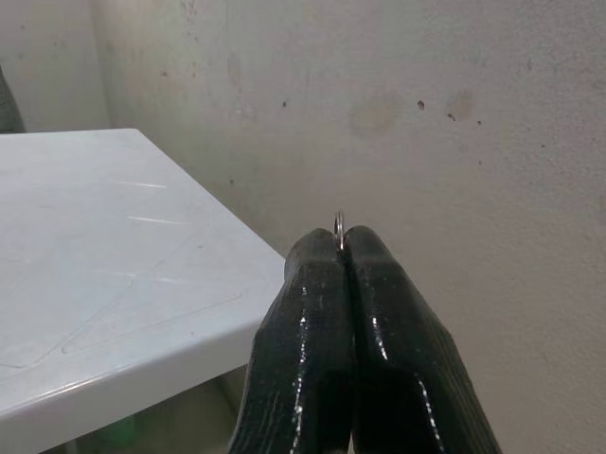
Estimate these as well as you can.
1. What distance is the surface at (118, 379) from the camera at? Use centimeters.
26.2 centimeters or so.
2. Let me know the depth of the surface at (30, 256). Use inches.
Close to 15.0 inches.
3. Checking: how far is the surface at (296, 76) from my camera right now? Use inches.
It's 20.7 inches away.
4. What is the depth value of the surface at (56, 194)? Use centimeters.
Close to 53.6 centimeters.
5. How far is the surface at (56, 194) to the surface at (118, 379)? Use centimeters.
Looks like 37.9 centimeters.
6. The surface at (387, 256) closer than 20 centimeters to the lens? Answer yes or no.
yes
